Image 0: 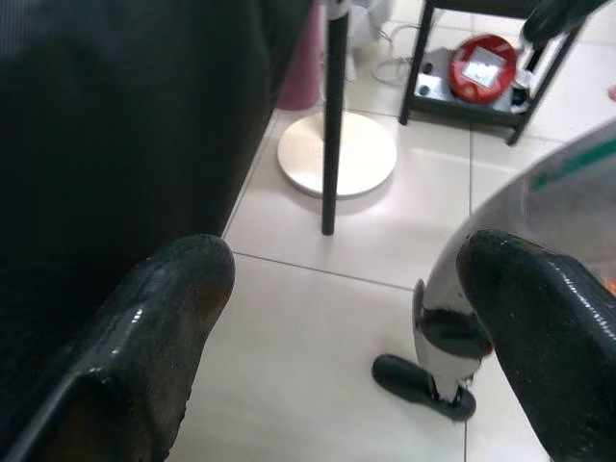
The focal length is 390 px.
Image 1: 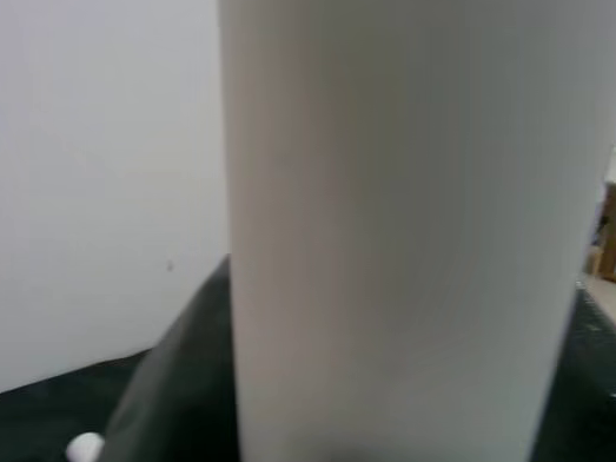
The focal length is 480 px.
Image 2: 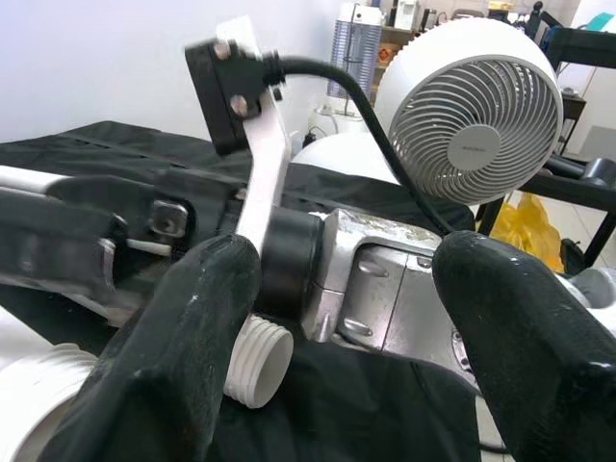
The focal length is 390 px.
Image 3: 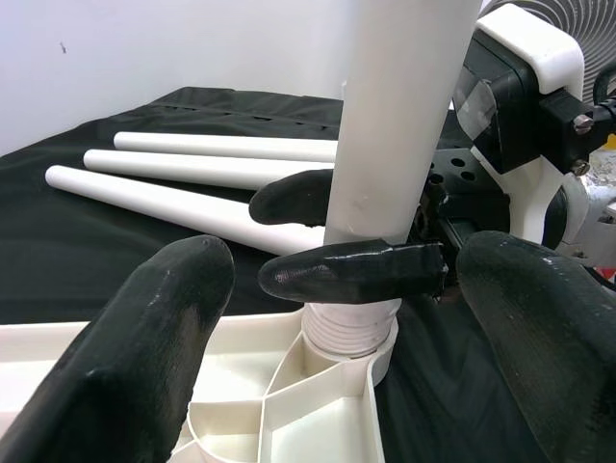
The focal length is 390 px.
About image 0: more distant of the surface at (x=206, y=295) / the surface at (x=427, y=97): The surface at (x=427, y=97)
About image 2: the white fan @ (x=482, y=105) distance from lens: 0.517 m
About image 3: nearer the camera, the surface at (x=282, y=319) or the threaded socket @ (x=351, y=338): The threaded socket @ (x=351, y=338)
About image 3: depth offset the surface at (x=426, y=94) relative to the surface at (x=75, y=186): -0.330 m
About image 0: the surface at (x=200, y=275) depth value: 0.082 m
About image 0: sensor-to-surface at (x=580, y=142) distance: 0.242 m
